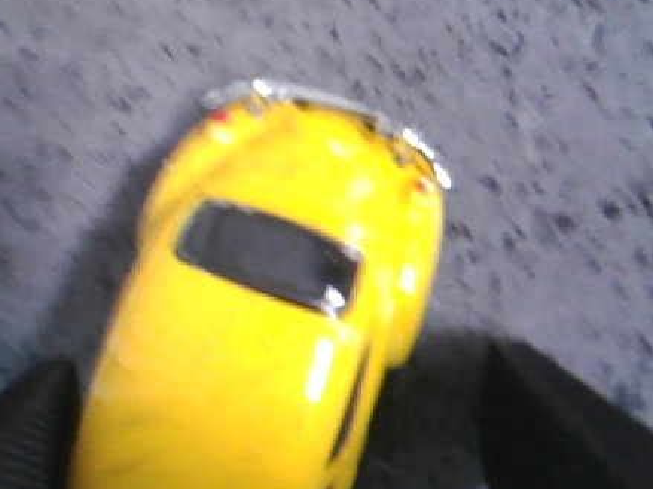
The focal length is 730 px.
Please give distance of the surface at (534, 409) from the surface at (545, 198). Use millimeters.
It's about 44 millimetres.
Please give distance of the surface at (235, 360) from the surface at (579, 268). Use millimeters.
It's about 65 millimetres.
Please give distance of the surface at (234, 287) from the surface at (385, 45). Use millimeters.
It's about 56 millimetres.
